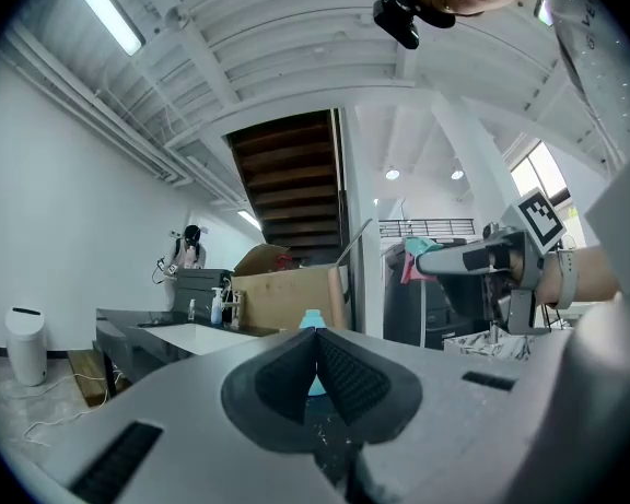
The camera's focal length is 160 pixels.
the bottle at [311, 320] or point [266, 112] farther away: point [266, 112]
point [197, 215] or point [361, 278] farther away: point [197, 215]
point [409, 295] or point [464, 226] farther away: point [464, 226]
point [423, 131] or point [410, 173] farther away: point [410, 173]
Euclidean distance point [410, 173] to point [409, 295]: 2.70 metres
